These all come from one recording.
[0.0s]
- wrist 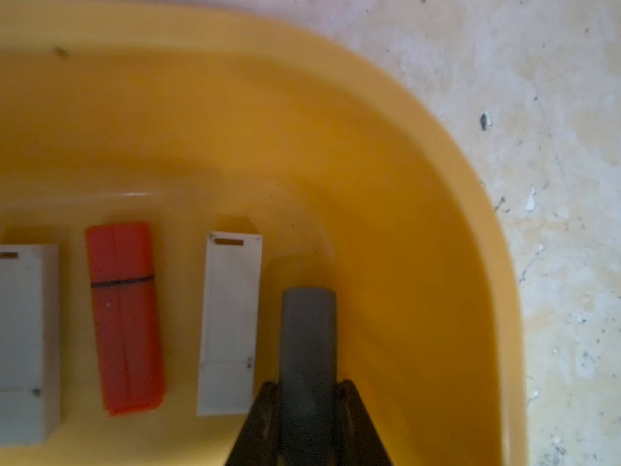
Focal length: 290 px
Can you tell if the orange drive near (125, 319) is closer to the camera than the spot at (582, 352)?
Yes

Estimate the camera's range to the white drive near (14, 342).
About 8.6 cm

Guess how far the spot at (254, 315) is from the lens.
About 9.7 cm

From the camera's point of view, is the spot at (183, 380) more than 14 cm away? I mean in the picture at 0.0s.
No

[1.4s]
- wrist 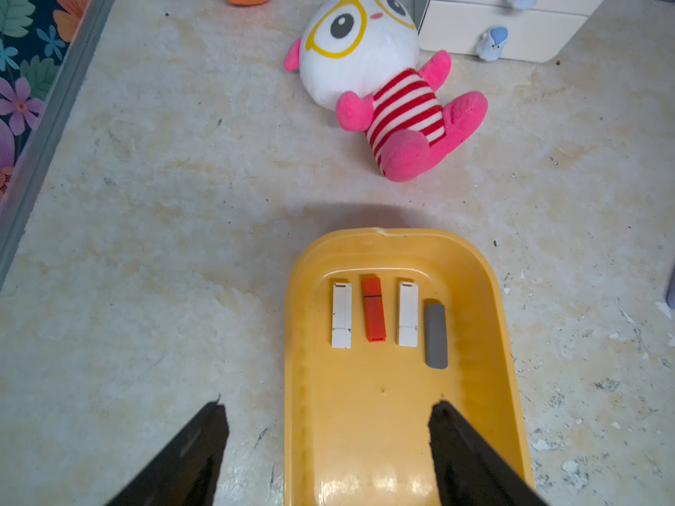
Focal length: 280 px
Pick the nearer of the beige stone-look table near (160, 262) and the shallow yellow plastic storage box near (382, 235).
The shallow yellow plastic storage box

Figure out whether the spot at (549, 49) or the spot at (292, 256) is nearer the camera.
The spot at (292, 256)

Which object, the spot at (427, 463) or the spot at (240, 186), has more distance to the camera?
The spot at (240, 186)

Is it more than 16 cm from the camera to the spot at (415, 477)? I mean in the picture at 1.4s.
Yes

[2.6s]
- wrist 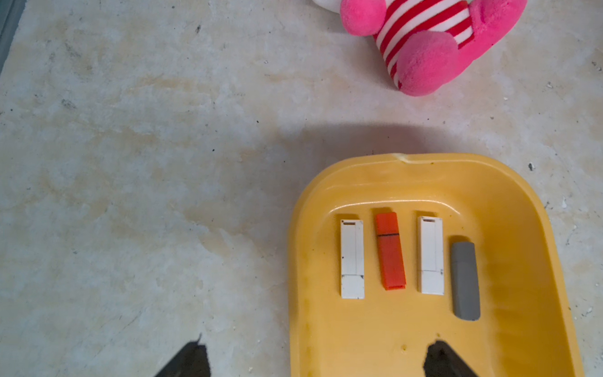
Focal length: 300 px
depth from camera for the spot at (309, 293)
About 23.1 cm

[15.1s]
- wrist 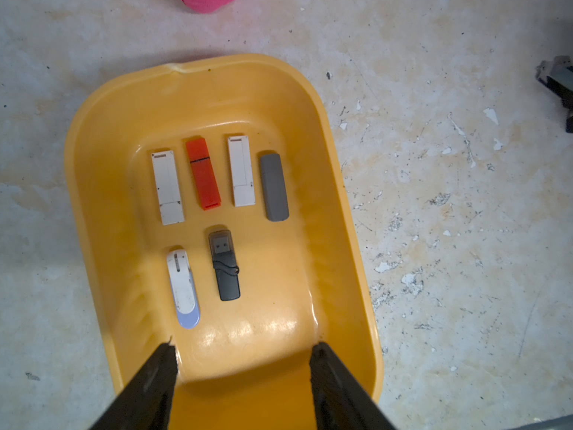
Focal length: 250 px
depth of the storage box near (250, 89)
About 17.8 cm

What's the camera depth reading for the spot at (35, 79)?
About 17.3 cm

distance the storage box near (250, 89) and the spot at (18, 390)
About 28.0 cm

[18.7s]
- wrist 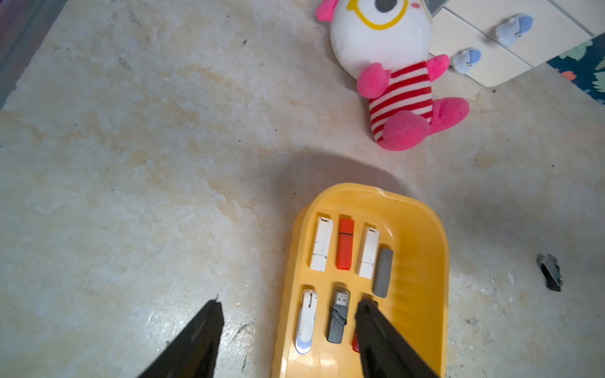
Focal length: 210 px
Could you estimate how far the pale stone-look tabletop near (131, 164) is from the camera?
About 20.9 cm

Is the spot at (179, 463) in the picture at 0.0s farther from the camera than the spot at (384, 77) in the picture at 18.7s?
No

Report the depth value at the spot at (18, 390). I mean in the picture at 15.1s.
About 16.6 cm

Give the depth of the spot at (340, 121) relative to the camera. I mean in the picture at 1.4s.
About 26.2 cm

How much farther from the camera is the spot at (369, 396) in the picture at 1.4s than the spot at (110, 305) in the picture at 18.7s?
6.0 cm

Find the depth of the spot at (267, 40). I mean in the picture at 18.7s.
About 26.1 cm

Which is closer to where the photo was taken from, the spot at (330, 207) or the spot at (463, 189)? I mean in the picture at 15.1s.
The spot at (330, 207)

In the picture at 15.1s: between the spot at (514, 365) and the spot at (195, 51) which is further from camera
The spot at (514, 365)

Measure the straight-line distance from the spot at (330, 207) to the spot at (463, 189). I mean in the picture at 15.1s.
About 17.1 cm

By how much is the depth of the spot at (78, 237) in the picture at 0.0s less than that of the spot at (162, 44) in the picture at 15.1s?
10.7 cm

